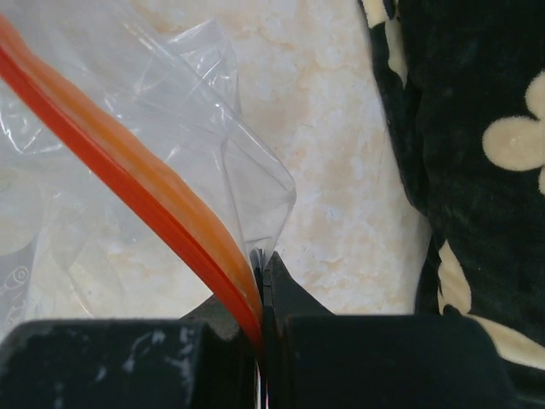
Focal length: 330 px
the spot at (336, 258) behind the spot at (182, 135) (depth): 71 mm
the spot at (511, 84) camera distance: 249 mm
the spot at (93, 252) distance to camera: 277 mm
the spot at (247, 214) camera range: 322 mm
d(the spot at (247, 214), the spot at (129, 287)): 124 mm
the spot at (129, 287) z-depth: 293 mm
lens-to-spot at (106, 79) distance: 271 mm
